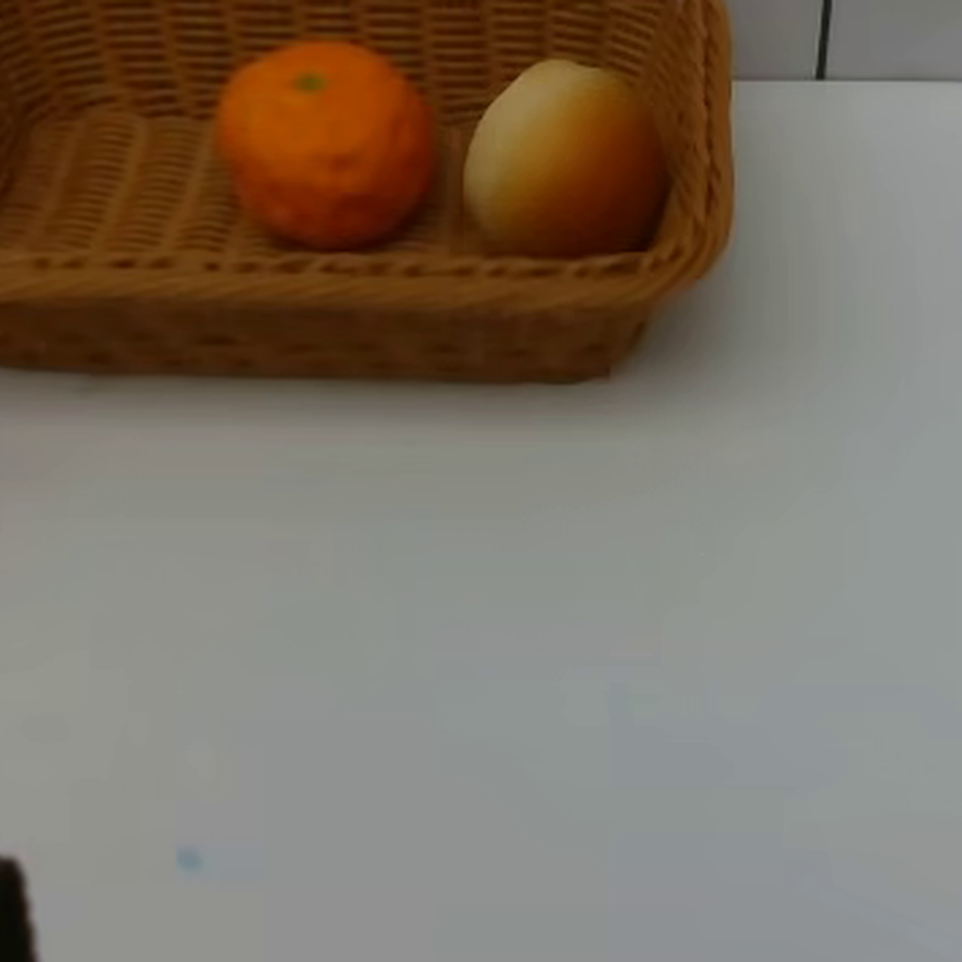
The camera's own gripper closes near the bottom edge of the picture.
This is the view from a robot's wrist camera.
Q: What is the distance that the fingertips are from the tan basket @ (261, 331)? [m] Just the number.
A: 0.434
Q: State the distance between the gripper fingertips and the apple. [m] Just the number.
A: 0.430
